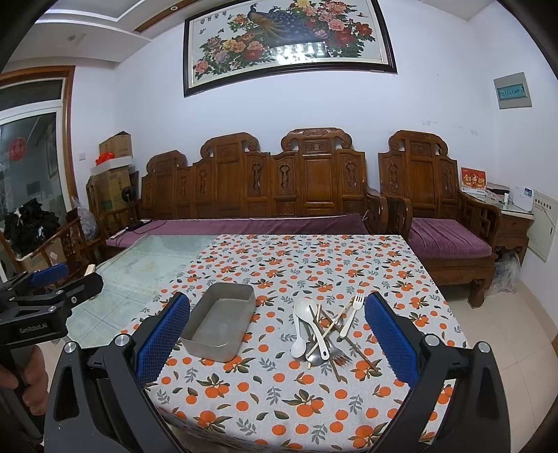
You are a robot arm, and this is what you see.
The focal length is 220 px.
### The rectangular grey metal tray seen at (x=219, y=322): more than 0.79 m from the lens or not?
A) No
B) Yes
A)

### Find out if point (x=255, y=373) is farther than 0.2 m from the camera
A) No
B) Yes
B)

### Estimate the camera's range to point (x=198, y=185).
A) 1.73 m
B) 1.12 m
A)

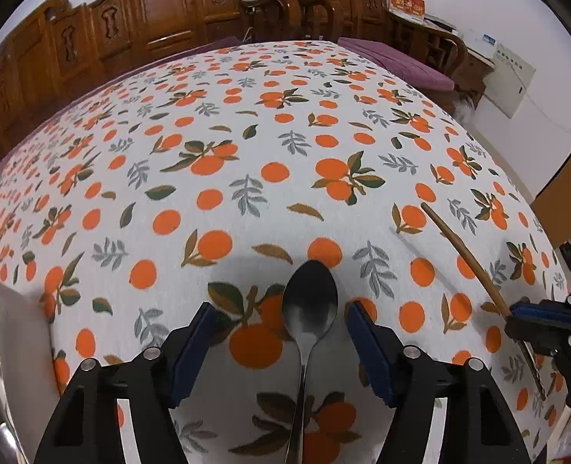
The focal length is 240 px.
### The tablecloth seen at (x=243, y=156): more than 0.3 m from the lens or not?
A) No
B) Yes
A)

### Find out if the spoon seen at (x=308, y=302) is farther than 0.2 m from the camera
A) No
B) Yes
A)

### Estimate the camera's range to point (x=302, y=185).
A) 0.31 m
B) 0.17 m
B)

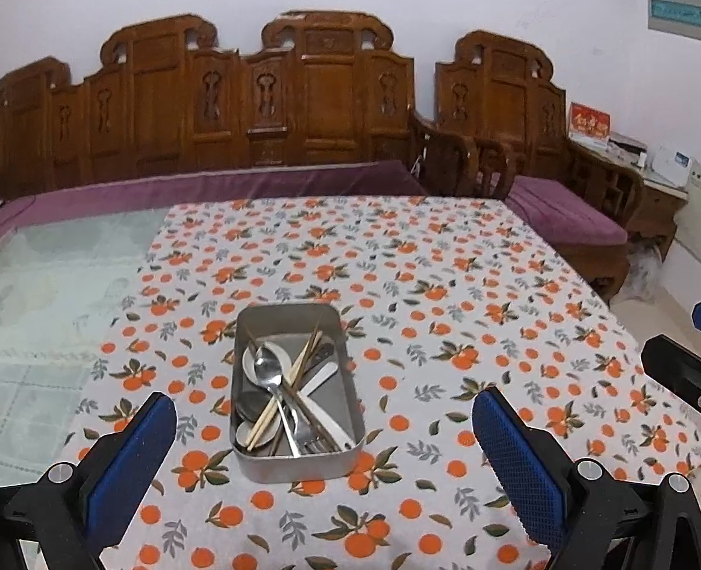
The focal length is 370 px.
### The orange-print tablecloth seen at (x=386, y=301): more than 0.3 m from the lens or not?
A) Yes
B) No
A)

### Find out if the steel tray seen at (x=297, y=466) is farther than 0.2 m from the camera
A) Yes
B) No
A)

### Estimate the camera's range to point (x=549, y=467).
A) 0.02 m
B) 0.15 m
C) 0.04 m
D) 0.07 m
D)

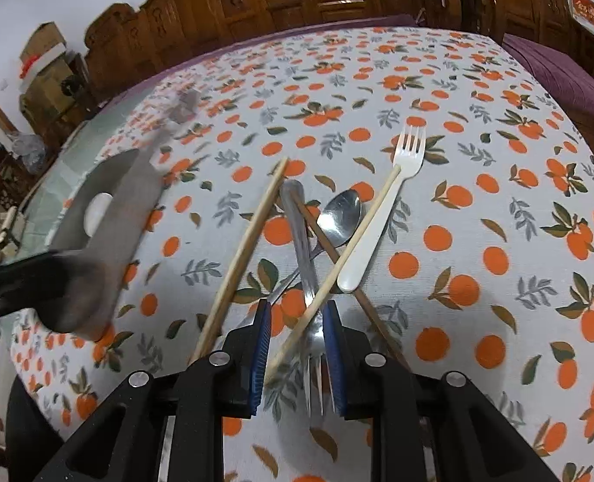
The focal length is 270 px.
### The metal spoon seen at (x=340, y=218): more than 0.3 m from the lens or not?
A) Yes
B) No
B)

### Find out if the metal fork seen at (x=309, y=292) is farther than 0.08 m from the camera
A) Yes
B) No
A)

### Estimate the camera's range to the dark chopstick seen at (x=318, y=231).
A) 0.19 m
B) 0.05 m
C) 0.09 m
A)

